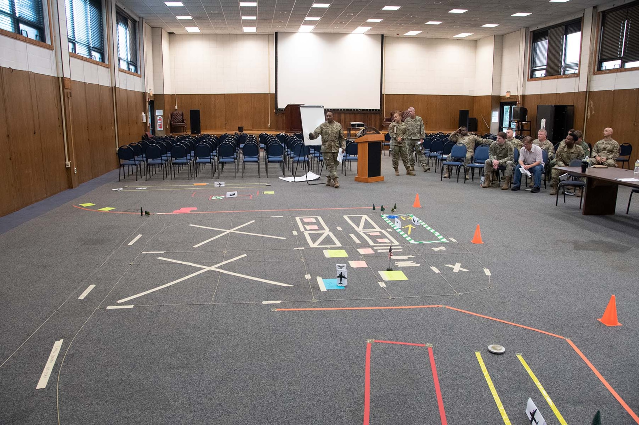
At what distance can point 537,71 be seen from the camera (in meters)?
20.8

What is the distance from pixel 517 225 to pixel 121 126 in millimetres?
13355

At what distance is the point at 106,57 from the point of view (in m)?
14.9

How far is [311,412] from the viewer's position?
2.85 metres

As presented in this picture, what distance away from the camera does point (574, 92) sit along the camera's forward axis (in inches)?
711

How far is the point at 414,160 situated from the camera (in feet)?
55.5

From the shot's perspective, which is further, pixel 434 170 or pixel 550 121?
pixel 550 121

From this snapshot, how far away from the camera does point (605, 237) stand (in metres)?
6.88

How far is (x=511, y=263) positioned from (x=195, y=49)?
21590 mm

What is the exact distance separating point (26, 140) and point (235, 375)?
27.4 ft

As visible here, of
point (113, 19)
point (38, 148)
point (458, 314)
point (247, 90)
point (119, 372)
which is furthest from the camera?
point (247, 90)

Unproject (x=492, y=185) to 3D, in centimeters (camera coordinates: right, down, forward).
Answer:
(412, -65, 1155)

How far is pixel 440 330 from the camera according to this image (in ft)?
12.9

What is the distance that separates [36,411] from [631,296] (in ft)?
16.6

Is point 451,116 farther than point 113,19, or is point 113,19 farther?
point 451,116

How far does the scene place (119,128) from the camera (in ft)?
52.3

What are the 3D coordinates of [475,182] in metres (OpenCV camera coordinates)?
(3.92, -0.75, 12.18)

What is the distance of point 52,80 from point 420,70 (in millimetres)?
18824

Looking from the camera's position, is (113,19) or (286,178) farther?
(113,19)

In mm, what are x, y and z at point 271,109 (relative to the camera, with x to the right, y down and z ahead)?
(-2447, -5218, 24516)

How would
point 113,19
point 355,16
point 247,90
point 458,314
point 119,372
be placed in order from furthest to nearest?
point 247,90 → point 355,16 → point 113,19 → point 458,314 → point 119,372

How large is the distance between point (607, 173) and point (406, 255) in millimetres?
4503

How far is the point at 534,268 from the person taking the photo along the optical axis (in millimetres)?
5516
